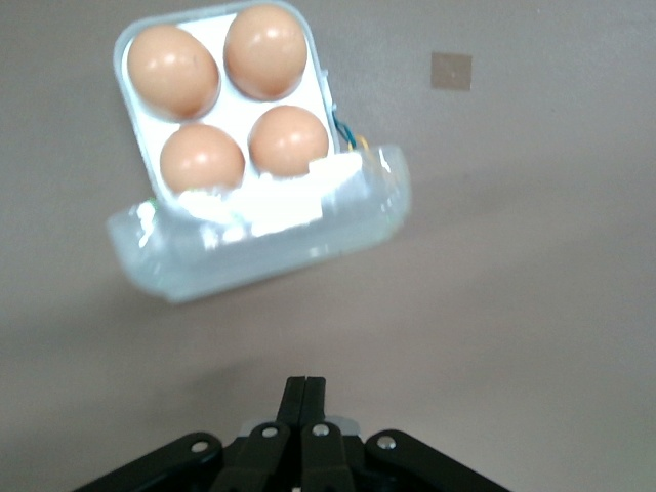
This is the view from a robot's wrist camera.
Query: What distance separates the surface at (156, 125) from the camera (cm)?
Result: 19.6 cm
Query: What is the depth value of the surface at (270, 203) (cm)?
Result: 20.0 cm
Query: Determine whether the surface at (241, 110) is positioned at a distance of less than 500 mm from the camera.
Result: yes
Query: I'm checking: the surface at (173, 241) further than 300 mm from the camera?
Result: no
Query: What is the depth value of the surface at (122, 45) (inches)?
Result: 8.4 in
